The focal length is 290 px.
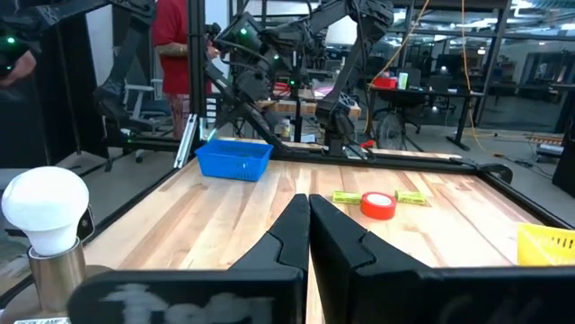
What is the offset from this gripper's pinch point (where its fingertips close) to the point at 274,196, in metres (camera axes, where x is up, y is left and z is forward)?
(-0.049, 0.035, 0.459)

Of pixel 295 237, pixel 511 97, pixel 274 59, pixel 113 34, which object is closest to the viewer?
pixel 295 237

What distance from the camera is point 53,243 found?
0.813ft

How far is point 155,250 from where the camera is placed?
392 millimetres

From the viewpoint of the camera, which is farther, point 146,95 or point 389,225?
point 146,95

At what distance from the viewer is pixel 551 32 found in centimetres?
347.3

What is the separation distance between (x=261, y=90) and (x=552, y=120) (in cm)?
473.8

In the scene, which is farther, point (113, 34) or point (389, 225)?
point (113, 34)

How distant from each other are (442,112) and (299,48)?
12.037ft

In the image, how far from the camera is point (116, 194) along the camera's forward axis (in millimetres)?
2454

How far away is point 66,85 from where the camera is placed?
298.9 centimetres

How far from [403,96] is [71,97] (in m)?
3.668

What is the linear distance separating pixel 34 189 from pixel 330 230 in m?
0.261

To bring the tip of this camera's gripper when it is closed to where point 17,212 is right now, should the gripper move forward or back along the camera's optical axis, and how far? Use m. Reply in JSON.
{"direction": "forward", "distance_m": 0.116}

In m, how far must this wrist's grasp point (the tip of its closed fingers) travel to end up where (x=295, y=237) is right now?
0.039

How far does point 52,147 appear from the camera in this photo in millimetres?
2896

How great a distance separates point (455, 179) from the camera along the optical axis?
0.697m

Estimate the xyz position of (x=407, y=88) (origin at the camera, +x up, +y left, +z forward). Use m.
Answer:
(0.839, -1.382, 3.329)

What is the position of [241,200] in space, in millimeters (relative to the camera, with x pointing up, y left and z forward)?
(-72, 86, 548)

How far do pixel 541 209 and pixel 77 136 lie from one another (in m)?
3.878

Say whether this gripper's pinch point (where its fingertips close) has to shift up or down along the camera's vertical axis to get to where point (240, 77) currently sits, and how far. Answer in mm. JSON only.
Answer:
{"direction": "up", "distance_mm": 188}

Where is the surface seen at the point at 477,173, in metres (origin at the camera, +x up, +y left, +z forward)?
(-0.028, -0.481, 0.730)

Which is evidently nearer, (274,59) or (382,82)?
(274,59)

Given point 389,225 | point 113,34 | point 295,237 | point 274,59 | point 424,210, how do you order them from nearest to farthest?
point 295,237 < point 389,225 < point 424,210 < point 274,59 < point 113,34

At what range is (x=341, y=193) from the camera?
572 millimetres

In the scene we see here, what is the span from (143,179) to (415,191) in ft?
8.911

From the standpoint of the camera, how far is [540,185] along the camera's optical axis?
9.490ft
